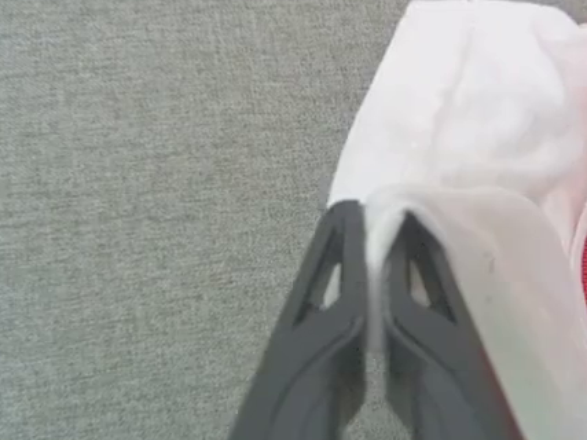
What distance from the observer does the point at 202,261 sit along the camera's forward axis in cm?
19.4

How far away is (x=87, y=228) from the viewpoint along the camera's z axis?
0.19m

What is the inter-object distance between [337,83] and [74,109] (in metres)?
0.08

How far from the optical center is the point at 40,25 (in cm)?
20.8

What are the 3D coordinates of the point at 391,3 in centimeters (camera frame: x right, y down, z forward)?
(3.1, -7.2, 21.8)

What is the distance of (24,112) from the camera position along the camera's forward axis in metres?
0.20

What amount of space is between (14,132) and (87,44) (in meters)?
0.03

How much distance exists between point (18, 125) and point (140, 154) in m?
0.03

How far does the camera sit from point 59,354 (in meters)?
0.19

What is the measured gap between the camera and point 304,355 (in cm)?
7.7

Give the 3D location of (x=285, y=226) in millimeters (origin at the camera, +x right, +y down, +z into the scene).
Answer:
(-2, 2, 197)

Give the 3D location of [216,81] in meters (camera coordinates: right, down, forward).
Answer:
(-0.023, -0.041, 0.206)

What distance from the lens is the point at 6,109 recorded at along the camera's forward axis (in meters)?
0.20

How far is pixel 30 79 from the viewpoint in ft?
0.67

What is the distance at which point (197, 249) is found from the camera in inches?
7.65
